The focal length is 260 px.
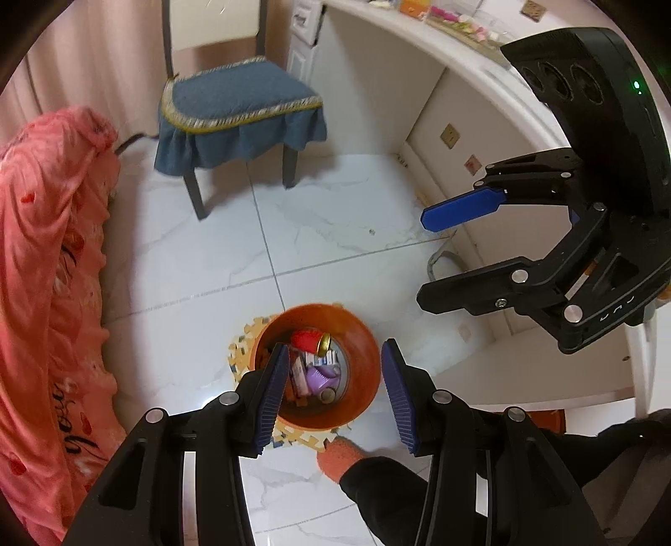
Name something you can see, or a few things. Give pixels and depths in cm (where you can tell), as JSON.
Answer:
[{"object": "orange bin", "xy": [361, 370], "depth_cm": 52.5}, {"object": "orange sock", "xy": [336, 460], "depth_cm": 57.8}, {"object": "yellow foam mat", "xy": [241, 349], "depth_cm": 67.2}, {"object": "white desk", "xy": [469, 69]}, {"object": "purple cup", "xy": [321, 378], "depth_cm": 58.4}, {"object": "blue cushion", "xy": [235, 109], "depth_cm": 49.6}]

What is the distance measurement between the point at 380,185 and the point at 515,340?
0.827 metres

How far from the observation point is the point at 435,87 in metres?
0.774

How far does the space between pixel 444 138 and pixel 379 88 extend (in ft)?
1.128

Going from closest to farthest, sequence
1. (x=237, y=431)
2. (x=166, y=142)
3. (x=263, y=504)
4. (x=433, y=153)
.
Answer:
(x=237, y=431) → (x=166, y=142) → (x=263, y=504) → (x=433, y=153)

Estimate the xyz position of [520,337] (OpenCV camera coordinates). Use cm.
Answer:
(66.9, 17.2, 73.4)

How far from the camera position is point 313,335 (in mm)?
599

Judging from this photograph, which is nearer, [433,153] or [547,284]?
[547,284]

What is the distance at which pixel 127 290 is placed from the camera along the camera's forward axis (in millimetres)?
659

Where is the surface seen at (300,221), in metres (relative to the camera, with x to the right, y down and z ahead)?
(-0.118, -0.240, 0.887)

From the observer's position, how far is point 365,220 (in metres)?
0.945

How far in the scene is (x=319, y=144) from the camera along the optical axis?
969 mm

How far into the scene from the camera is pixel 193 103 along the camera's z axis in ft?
1.551

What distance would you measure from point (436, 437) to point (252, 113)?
2.338 feet

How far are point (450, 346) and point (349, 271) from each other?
1.466 ft

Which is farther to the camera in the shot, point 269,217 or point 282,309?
point 269,217

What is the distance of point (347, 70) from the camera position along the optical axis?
25.14 inches

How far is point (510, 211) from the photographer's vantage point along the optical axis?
724mm
